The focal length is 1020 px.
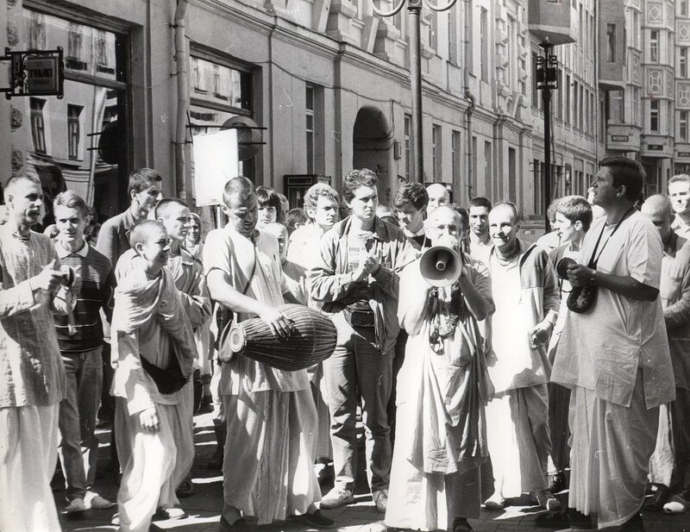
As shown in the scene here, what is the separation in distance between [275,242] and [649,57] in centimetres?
337

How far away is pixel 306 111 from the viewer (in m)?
14.0

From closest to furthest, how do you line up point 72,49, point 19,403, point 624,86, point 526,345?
point 19,403 → point 526,345 → point 624,86 → point 72,49

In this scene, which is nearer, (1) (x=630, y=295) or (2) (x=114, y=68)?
(1) (x=630, y=295)

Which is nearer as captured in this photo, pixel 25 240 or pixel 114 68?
pixel 25 240

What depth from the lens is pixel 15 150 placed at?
27.3 feet

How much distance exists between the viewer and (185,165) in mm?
11195

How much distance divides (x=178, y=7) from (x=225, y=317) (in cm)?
630

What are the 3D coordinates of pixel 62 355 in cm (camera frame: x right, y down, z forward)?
(-170, 54, 616)

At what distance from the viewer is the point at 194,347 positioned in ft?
18.3

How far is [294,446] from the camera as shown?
5621mm

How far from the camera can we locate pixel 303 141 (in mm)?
13727

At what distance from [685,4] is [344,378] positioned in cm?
324

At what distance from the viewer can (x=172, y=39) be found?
36.0 ft

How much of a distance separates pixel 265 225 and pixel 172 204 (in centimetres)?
238

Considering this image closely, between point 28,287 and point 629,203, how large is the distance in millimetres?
3004

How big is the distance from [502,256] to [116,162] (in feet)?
18.0

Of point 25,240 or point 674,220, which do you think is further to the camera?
point 674,220

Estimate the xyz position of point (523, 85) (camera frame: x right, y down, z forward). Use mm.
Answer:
(1471, -1482, 8391)

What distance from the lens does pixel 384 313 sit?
605 cm

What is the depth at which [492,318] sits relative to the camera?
6172mm

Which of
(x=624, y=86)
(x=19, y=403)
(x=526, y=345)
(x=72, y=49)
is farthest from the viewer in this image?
(x=72, y=49)

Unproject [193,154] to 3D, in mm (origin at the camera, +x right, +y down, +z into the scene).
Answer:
(-1640, -1206, 11062)
